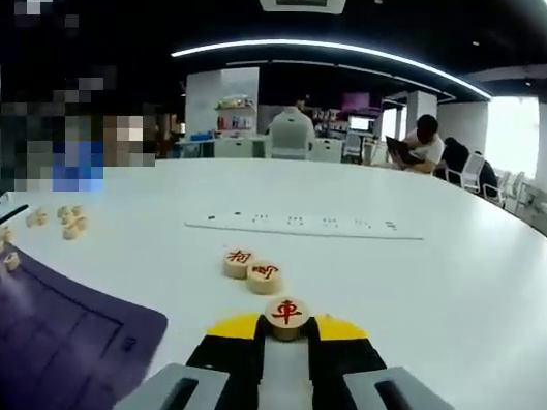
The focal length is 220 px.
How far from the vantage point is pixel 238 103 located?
11.429 feet

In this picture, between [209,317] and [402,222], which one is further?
[402,222]

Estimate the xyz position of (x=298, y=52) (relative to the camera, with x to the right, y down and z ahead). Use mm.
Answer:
(471, -3240, 3769)

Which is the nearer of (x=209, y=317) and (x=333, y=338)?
(x=333, y=338)

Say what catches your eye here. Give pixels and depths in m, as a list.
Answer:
- red character [286, 312]: 0.110 m
- white table [447, 274]: 0.148 m

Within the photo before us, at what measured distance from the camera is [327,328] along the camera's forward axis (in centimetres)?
8.6

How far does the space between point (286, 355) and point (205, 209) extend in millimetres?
236

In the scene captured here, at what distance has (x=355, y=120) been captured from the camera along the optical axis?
2706 millimetres

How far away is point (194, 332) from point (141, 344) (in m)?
0.04

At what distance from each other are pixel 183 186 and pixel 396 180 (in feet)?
1.79

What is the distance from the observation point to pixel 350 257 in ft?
0.62

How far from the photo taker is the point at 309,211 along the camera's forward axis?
0.30 metres

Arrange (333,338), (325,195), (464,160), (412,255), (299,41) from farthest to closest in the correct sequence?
1. (299,41)
2. (464,160)
3. (325,195)
4. (412,255)
5. (333,338)

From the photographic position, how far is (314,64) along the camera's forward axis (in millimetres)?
4317

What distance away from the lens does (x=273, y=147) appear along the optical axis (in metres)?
2.49

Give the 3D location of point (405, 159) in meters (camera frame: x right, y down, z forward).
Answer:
(1.180, -0.418, 1.670)

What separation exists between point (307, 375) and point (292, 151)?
2501 mm

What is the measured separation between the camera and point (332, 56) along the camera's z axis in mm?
3782
